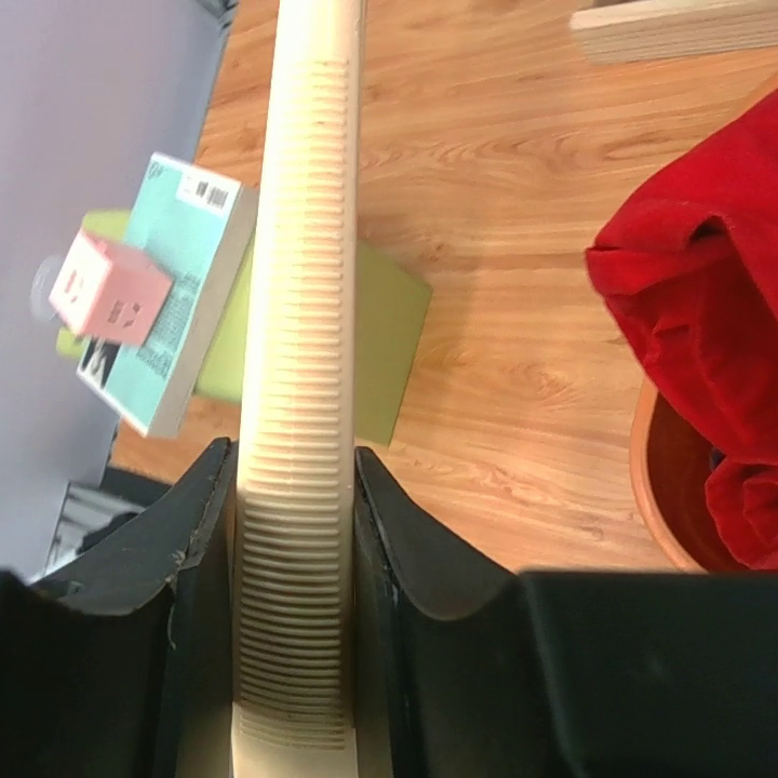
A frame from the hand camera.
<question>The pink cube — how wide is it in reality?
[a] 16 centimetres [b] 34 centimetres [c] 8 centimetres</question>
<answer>c</answer>
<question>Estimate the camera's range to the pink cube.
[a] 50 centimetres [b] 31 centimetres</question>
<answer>a</answer>
